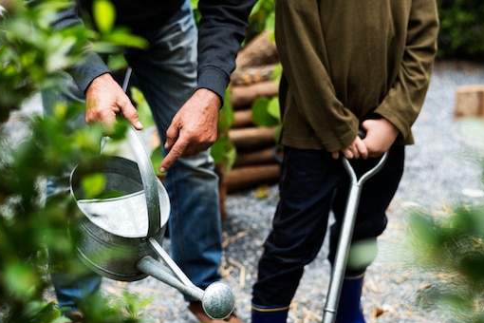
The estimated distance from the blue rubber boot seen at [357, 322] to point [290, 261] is 32 centimetres.
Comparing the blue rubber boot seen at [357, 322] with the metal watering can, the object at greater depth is the blue rubber boot.
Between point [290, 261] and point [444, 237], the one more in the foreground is point [444, 237].
